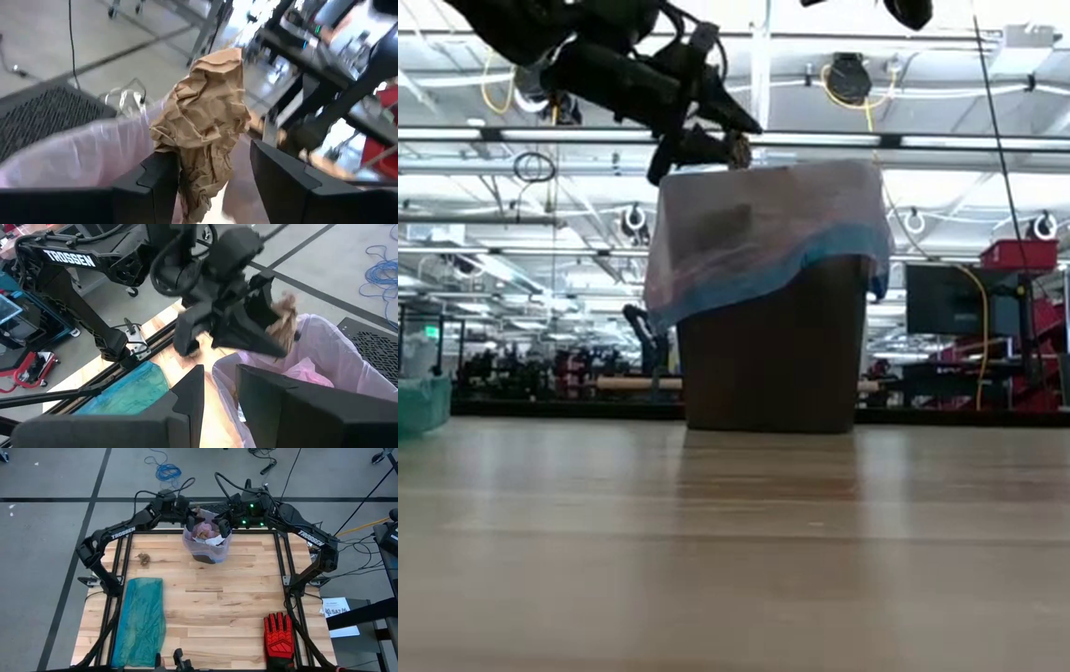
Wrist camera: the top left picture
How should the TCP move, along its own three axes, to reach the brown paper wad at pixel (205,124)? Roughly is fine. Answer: 1 cm left, 2 cm up, 2 cm back
